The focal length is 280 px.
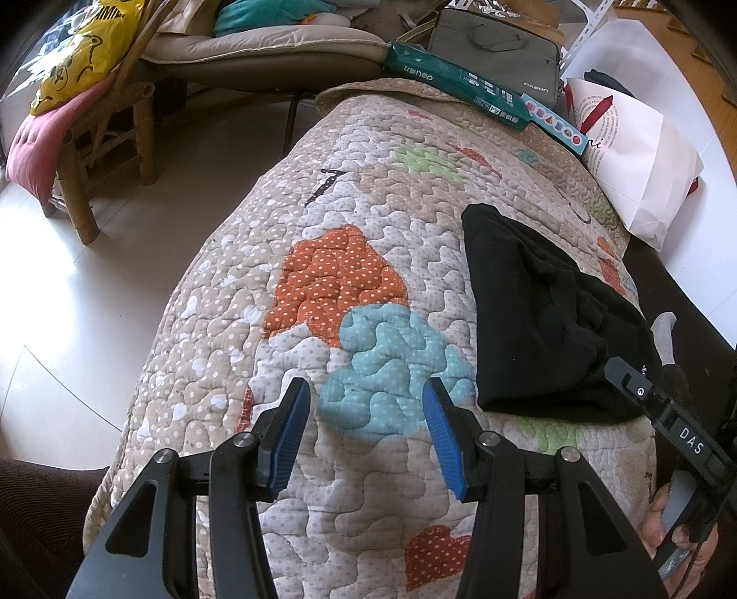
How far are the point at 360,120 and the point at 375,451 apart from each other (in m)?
0.380

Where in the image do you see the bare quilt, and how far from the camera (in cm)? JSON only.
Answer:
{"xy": [332, 286], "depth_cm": 17.3}

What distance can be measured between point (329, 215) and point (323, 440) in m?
0.158

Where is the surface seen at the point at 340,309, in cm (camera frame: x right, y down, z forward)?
(-1.5, 0.0, 16.4)

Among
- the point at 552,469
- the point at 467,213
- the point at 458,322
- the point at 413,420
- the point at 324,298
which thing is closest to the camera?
the point at 552,469

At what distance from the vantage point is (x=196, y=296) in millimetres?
172

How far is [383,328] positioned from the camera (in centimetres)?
16.5

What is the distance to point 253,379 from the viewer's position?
0.132 meters

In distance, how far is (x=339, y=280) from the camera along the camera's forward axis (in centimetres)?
17.7

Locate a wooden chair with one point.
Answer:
(106, 152)

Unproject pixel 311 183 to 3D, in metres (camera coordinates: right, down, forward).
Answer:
(-0.050, -0.113, 0.231)

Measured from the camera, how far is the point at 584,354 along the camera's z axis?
0.165 m

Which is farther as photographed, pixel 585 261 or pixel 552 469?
pixel 585 261

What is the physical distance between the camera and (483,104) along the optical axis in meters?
0.423

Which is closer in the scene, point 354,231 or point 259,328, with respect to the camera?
point 259,328

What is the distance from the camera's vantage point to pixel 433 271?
7.98 inches

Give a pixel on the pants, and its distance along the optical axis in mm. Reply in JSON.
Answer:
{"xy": [544, 323], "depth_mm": 200}

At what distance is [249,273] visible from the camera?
0.572ft

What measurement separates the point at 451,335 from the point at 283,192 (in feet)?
0.595

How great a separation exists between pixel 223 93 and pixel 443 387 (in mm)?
1471
